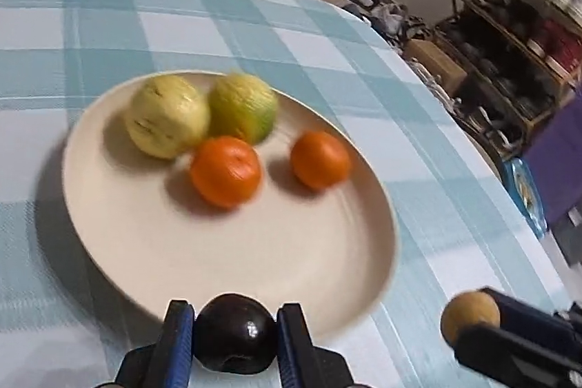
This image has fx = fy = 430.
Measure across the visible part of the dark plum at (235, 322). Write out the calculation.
Real size ~ 2.4 cm
Opposite edges: (232, 374), (237, 294)
Size in the image = sqrt((237 - 232)**2 + (374 - 294)**2) = 80 px
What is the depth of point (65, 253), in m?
0.208
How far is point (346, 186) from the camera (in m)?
0.297
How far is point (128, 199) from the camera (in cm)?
23.6
